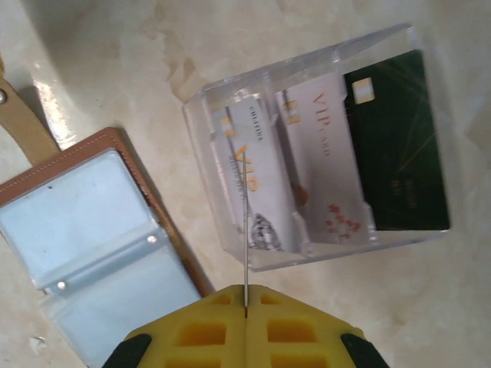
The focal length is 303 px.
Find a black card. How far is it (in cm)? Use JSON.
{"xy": [394, 145], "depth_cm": 14.7}
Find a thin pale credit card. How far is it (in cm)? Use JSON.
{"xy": [263, 203], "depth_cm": 17.1}
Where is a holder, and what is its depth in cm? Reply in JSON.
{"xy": [84, 231], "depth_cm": 19.6}
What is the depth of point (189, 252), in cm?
21.2
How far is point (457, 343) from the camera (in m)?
0.228
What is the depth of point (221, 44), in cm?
19.1
